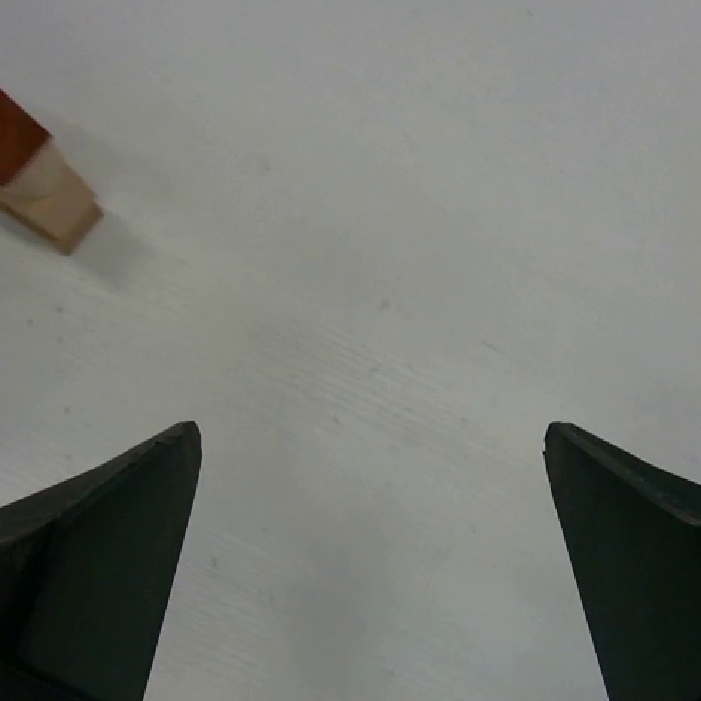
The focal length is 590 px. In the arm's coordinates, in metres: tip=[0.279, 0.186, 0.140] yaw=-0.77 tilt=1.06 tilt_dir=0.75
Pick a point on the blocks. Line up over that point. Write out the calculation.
Blocks: pixel (0, 157)
Spot straight below the gripper: (352, 442)
Error right in the picture ≈ -0.147 m
Error up in the picture ≈ 0.112 m
Picture right, in the arm's axes = (cos(yaw), sin(yaw)) = (cos(-0.77), sin(-0.77)) = (0.718, -0.696)
Picture up, in the arm's axes = (-sin(yaw), cos(yaw)) = (0.696, 0.718)
Move = error right * picture right + error up * picture up = -0.147 * (0.718, -0.696) + 0.112 * (0.696, 0.718) = (-0.028, 0.183) m
Goal = tip + move = (0.279, 0.186) + (-0.028, 0.183) = (0.251, 0.369) m
Length of the move = sqrt((-0.028)^2 + 0.183^2) = 0.185 m
Lined up to begin with (within 0.02 m)? 0.185 >= 0.02, so no
